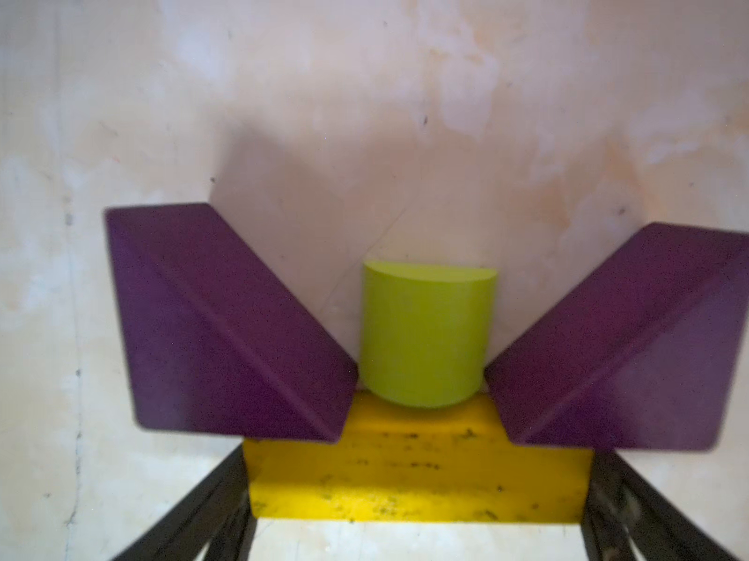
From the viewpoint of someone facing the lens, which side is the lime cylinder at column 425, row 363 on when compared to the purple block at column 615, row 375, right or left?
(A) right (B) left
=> A
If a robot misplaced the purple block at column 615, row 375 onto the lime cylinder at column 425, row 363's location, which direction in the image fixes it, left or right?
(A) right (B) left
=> A
